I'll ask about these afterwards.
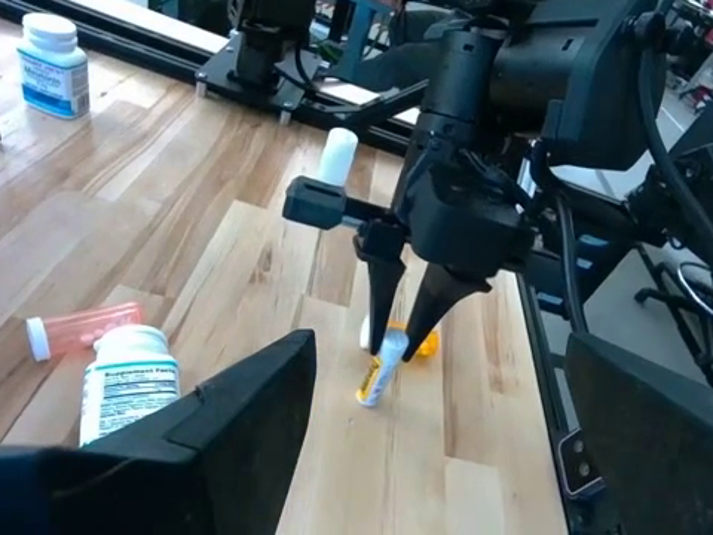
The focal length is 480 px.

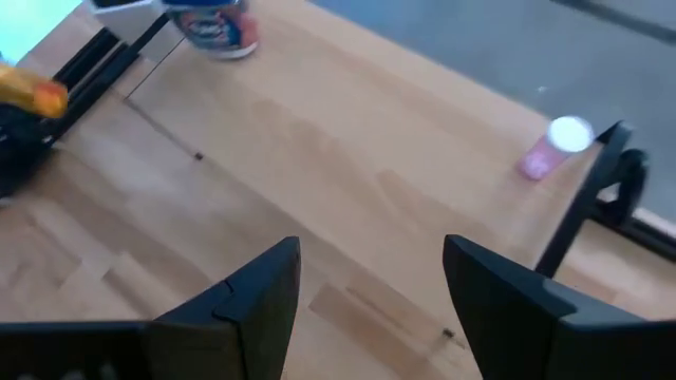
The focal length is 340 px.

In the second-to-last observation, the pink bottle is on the left.
